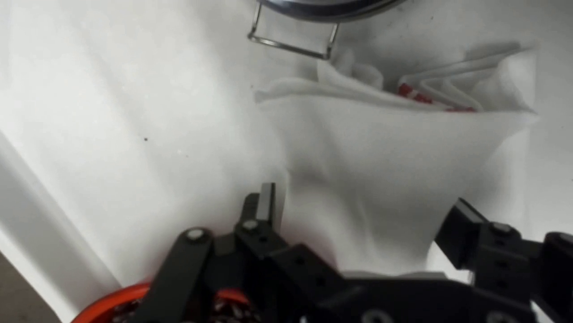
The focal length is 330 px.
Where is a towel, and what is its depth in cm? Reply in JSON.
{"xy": [388, 153], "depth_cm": 14.6}
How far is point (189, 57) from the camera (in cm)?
16.9
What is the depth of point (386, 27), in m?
0.16
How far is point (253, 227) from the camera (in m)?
0.12
